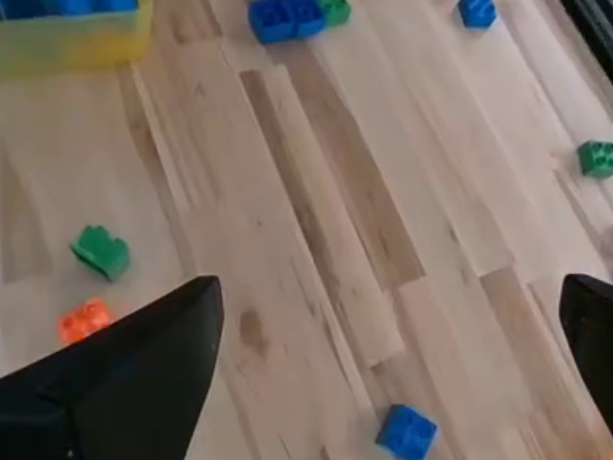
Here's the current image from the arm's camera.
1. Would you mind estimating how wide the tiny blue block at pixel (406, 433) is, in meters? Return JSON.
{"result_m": 0.036}
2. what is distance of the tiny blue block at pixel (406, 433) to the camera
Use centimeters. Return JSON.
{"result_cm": 36.9}
